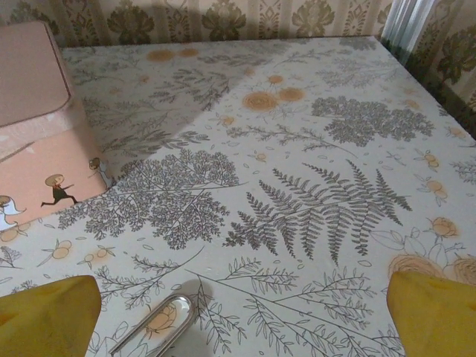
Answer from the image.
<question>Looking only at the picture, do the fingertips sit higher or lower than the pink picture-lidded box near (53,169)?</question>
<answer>lower</answer>
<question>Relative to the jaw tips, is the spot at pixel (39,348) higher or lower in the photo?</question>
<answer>lower</answer>
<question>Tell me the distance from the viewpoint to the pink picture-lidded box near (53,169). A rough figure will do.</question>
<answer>~208 mm</answer>
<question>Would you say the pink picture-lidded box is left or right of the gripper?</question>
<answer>left</answer>
